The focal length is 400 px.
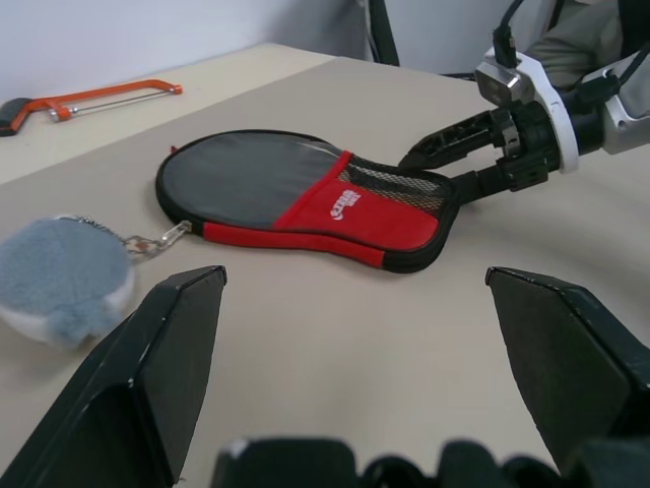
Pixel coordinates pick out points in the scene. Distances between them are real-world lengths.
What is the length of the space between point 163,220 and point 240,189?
0.074 metres

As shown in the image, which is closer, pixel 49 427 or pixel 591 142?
pixel 49 427

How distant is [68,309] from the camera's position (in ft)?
0.661

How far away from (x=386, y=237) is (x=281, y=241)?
79mm

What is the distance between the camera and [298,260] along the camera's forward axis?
30.4 centimetres

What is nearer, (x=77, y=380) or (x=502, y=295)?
(x=77, y=380)

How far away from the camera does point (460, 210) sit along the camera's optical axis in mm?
355

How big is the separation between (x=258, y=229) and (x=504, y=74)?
0.707 ft

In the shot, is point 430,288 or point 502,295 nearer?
point 502,295

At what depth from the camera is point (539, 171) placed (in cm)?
29.1

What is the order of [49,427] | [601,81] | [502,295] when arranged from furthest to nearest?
[601,81] → [502,295] → [49,427]

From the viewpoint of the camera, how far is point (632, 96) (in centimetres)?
26.0

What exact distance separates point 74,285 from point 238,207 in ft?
0.478

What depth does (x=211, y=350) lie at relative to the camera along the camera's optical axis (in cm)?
9.2

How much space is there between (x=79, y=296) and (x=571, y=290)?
0.220m

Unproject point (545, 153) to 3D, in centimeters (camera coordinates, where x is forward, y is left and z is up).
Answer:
(28.5, -16.2, 6.8)

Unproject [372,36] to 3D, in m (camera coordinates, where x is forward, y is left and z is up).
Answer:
(0.937, -0.116, 0.502)

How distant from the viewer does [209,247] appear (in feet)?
1.016

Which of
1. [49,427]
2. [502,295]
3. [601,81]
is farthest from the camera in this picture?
[601,81]

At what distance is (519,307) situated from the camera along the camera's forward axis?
8.9 centimetres

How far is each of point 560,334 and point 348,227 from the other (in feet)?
0.780

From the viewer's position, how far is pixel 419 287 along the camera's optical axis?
0.939ft

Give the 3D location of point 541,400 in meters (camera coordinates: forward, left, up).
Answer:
(0.078, -0.043, -0.031)
